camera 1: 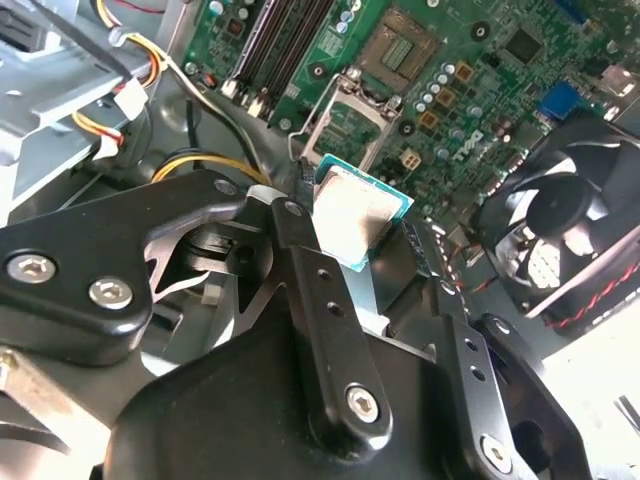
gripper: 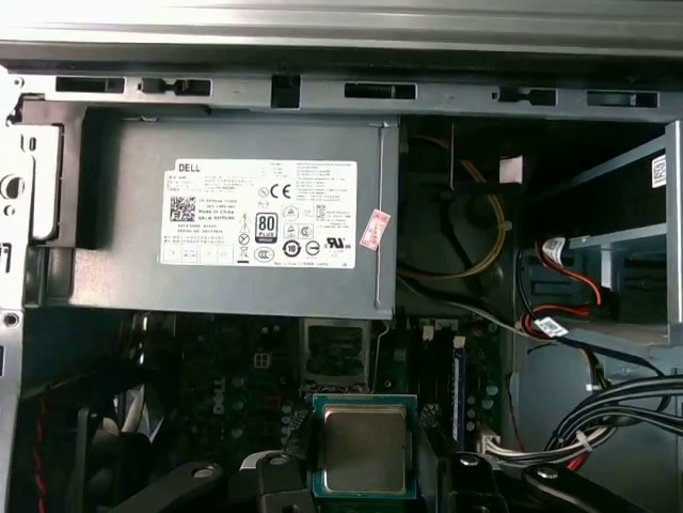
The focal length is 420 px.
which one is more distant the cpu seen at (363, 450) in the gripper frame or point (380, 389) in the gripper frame point (380, 389) in the gripper frame
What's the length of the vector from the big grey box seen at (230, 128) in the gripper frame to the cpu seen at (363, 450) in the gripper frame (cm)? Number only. 13.4
